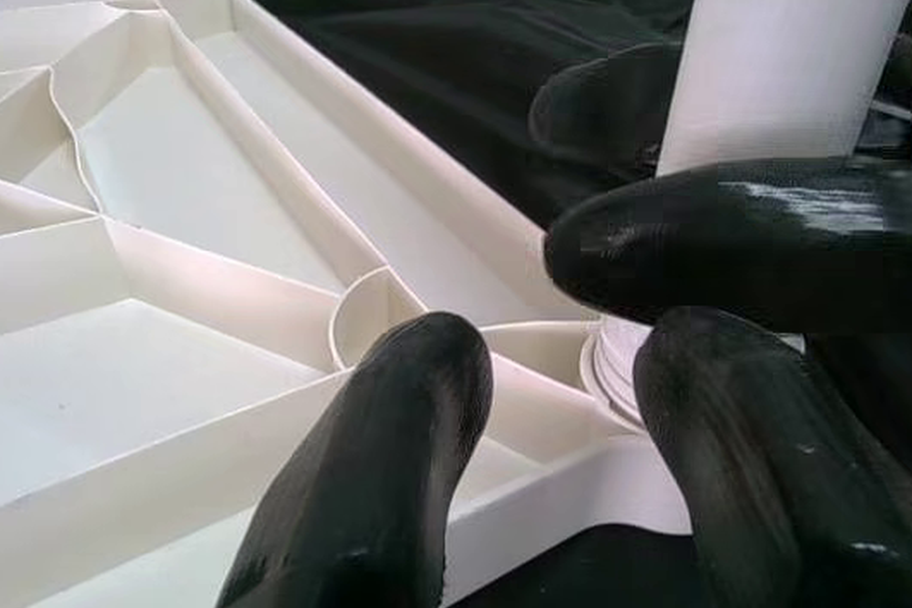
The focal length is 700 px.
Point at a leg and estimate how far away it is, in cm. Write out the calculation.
Location: (790, 14)
Endpoints: (695, 10), (887, 54)
Apparent span = √((887 − 695)² + (54 − 10)²) = 197 px
True span ≈ 2.7 cm
Depth = focal length × true span ÷ apparent span = 700 × 2.7 ÷ 197 = 9.6 cm
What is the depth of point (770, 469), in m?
0.063
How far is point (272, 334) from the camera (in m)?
0.167
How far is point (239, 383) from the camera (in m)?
0.162
